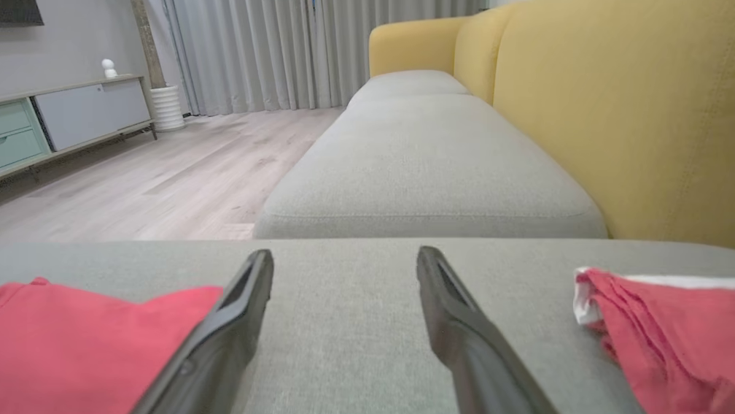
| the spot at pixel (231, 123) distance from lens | 324.9 cm. |
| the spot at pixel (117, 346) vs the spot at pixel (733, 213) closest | The spot at pixel (117, 346). |
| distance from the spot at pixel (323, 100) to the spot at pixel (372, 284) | 353.3 cm. |
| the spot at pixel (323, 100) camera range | 362.8 cm. |
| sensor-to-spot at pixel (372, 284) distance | 30.9 cm. |
